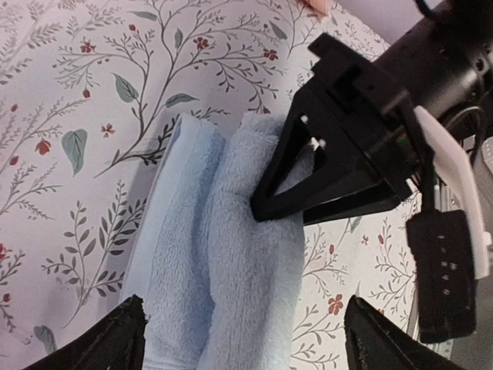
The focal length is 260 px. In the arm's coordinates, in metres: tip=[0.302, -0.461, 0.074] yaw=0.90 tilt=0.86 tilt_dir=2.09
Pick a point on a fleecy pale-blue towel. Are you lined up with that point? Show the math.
Fleecy pale-blue towel: at (214, 273)
Going straight down, the gripper lands at: (219, 303)
Offset right in the picture ~ 0.000 m
Offset up in the picture ~ 0.016 m
Picture right, in the arm's axes = (cos(yaw), sin(yaw)) = (cos(0.90), sin(0.90)) = (0.622, 0.783)
Picture up, in the arm's axes = (-sin(yaw), cos(yaw)) = (-0.783, 0.622)
Move = offset right * picture right + offset up * picture up = 0.000 * (0.622, 0.783) + 0.016 * (-0.783, 0.622) = (-0.013, 0.010) m
New position = tip + move = (0.302, -0.461) + (-0.013, 0.010) = (0.289, -0.451) m
Distance to move = sqrt((-0.013)**2 + 0.010**2) = 0.016 m
Lined up (within 0.02 m)? 0.016 < 0.02, so yes
